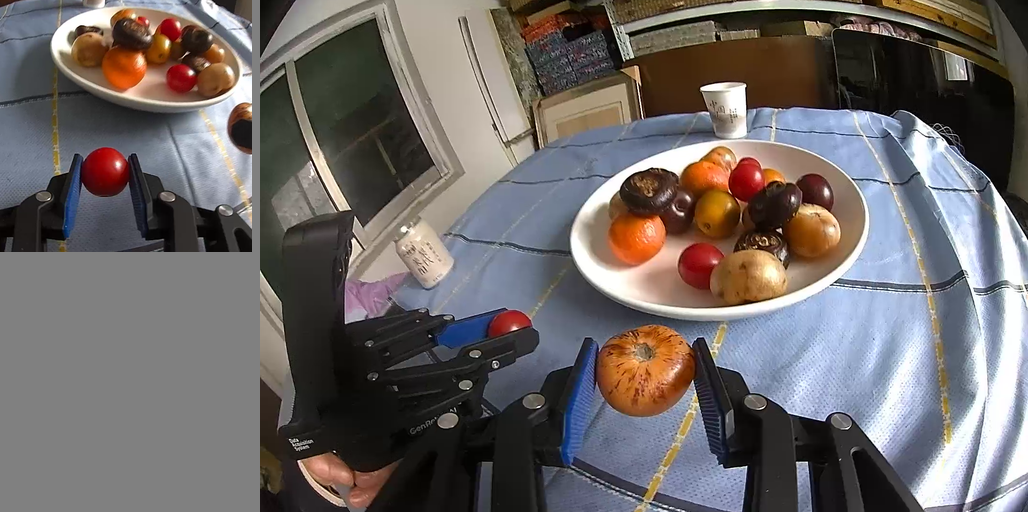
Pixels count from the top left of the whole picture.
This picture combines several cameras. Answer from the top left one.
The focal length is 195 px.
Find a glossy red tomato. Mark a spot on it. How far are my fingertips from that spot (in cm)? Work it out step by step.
Where the fingertips would meet: at (104, 162), depth ≈ 13.1 cm
Glossy red tomato: at (105, 172), depth ≈ 10.4 cm
Ahead = object depth - fingertip depth = 10.4 - 13.1 = -2.7 cm
Right of the fingertips ≈ 0.1 cm
Down from the fingertips ≈ -0.2 cm
Distance = √(ahead² + right² + down²) = √((-2.7)² + 0.1² + (-0.2)²) = 2.7 cm
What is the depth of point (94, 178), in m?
0.104
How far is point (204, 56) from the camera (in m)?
0.225
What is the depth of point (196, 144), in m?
0.171
